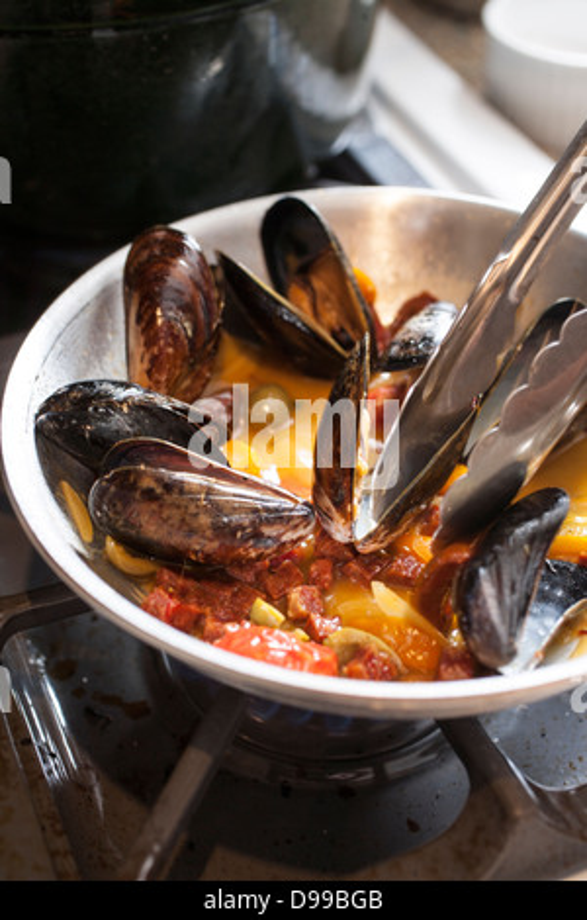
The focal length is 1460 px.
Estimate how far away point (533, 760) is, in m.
0.476
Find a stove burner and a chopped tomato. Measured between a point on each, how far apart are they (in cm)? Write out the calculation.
Stove burner: at (314, 740), depth ≈ 47.8 cm
Chopped tomato: at (278, 648), depth ≈ 43.9 cm
Gap in the image plane ≈ 3.7 cm
Depth gap = 47.8 - 43.9 = 3.9 cm
Total distance = √(gap in the image plane² + depth gap²) = √(3.7² + 3.9²) = 5.4 cm
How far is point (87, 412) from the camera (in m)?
0.475
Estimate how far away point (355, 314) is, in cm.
55.3
